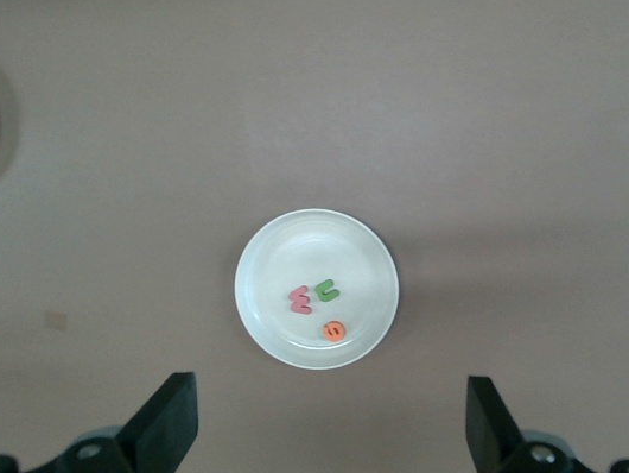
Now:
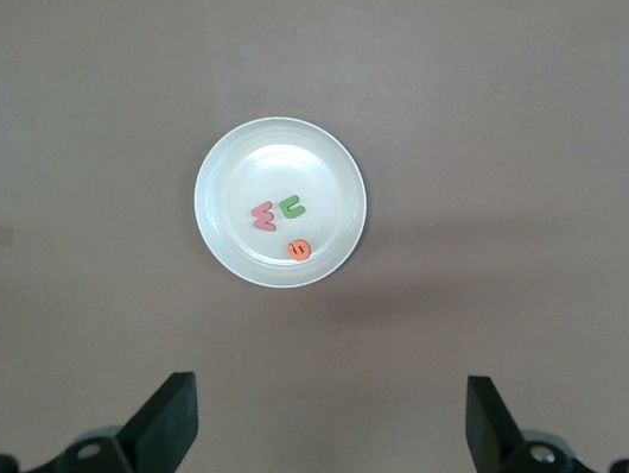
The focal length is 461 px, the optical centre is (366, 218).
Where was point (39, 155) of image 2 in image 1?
[92, 246]
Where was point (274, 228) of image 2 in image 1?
[310, 311]
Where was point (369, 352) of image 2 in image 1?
[404, 429]
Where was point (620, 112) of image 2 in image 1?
out of view
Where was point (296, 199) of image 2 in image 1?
[330, 282]
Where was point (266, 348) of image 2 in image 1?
[303, 426]
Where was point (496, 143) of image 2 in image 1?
[522, 224]
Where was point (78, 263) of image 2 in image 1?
[126, 346]
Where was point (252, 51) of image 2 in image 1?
[287, 146]
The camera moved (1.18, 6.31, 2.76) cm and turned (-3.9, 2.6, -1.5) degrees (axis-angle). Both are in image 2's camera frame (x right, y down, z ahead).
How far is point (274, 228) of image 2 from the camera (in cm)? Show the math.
Match in image 1: (310, 311)
Lens distortion: small
Without the rotation = (310, 311) rotated by (3.9, -2.6, 1.5) degrees = (287, 277)
Parallax in y = 277 - 228 = 49 px
Pixels from centre = 277 - 218 = 59 px
Depth = (focal length × move down - pixels from centre × move ahead) / parallax = (461 × 6.31 - 59 × 2.76) / 49 = (2908.91 - 162.84) / 49 = 2746.07 / 49 = 56.0 cm
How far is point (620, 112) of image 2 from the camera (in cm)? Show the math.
Match in image 1: out of view, so can't triangulate
Depth by eye ≈ 53.8 cm
